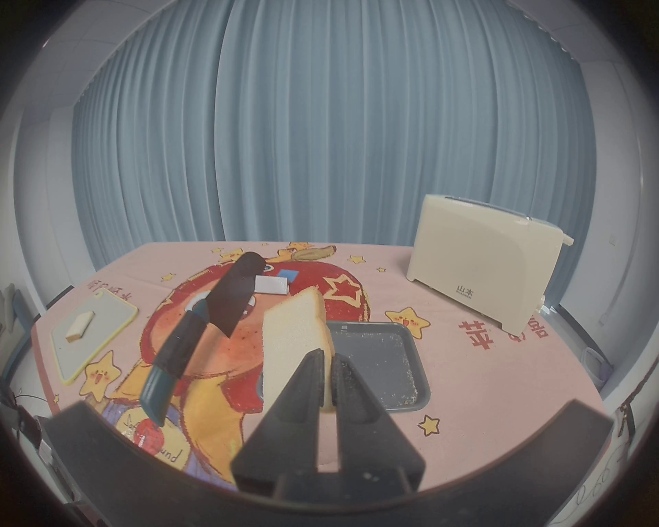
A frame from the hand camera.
**Of the teal handle @ x=188, y=337 and point x=202, y=216, which is a longer way from the camera?**
point x=202, y=216

**57 cm: is point x=310, y=152 farther than that from the camera? (yes/no)**
yes

**Give me the depth of the point @ x=294, y=346. No need to be exact.**
10 cm

**Which lies at a shorter distance from the camera: point x=358, y=194 or the cream toaster @ x=488, y=257?**
the cream toaster @ x=488, y=257

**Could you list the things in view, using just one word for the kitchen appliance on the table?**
Toaster

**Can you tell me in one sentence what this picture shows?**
A gripper holds a slice of bread over a table with a colourful cartoon tablecloth, where a toaster, a tray, a cutting board and a knife are set out in front of a blue curtain.

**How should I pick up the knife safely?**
By its handle, away from the blade.

